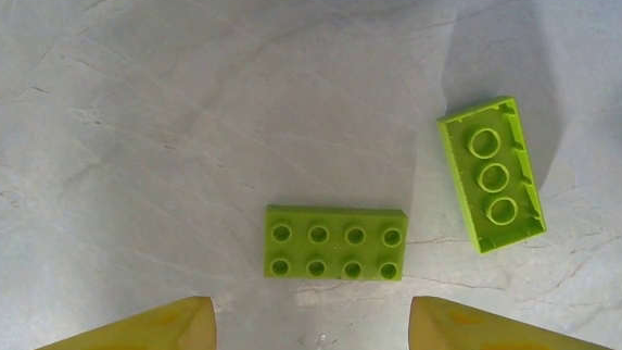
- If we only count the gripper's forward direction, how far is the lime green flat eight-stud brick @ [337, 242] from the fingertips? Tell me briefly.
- 85 millimetres.
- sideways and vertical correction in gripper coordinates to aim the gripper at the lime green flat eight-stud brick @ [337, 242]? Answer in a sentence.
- Move the gripper 12 millimetres to the right and 44 millimetres down.
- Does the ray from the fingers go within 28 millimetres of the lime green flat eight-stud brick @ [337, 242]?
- no
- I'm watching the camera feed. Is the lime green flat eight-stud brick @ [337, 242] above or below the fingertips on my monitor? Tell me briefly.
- In the photo, the lime green flat eight-stud brick @ [337, 242] is above the fingertips.
